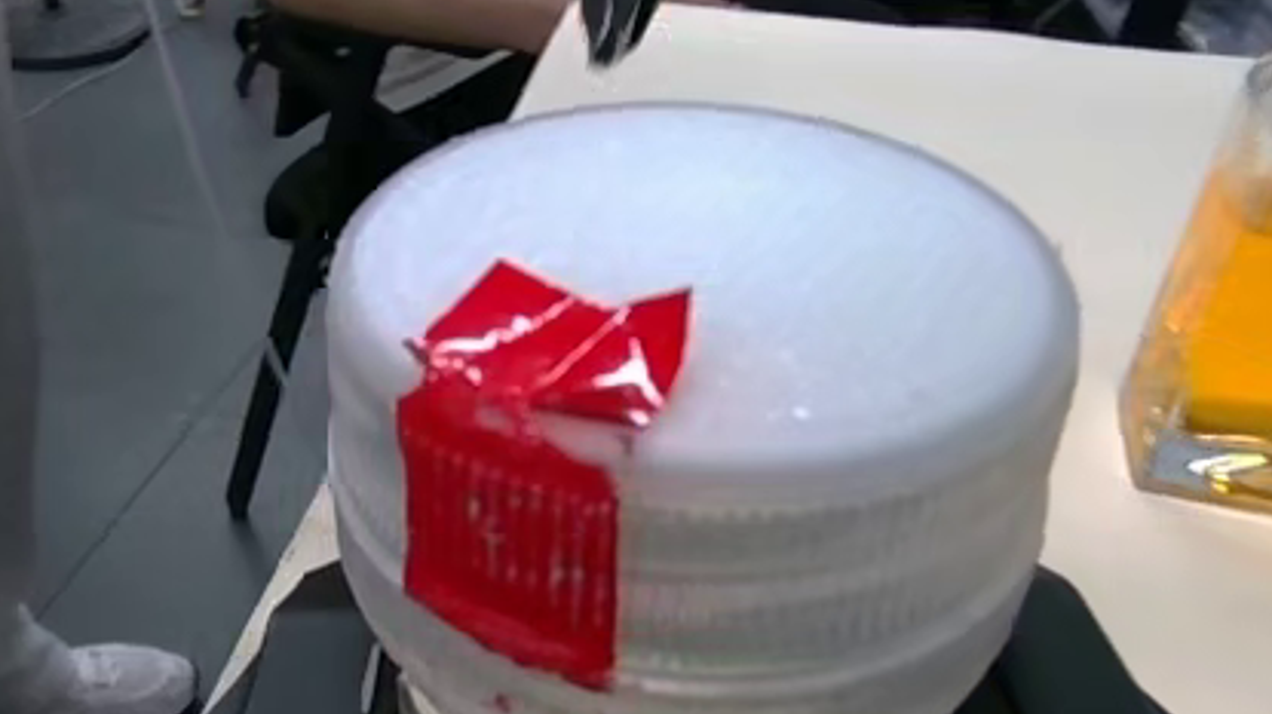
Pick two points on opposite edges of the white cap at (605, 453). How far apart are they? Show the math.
Actual span ~ 3.6 cm
Opposite edges: (332, 453), (1052, 453)
Apparent span = 1052 - 332 = 720 px
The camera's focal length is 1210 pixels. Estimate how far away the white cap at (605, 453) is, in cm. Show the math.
Depth = focal length * actual span / apparent span = 1210 * 3.6 / 720 = 6.0 cm
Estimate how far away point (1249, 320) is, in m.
0.323
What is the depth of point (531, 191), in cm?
6.6
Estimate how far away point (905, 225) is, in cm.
6.4
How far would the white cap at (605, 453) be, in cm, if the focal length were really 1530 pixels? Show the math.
Depth = focal length * actual span / apparent span = 1530 * 3.6 / 720 = 7.7 cm
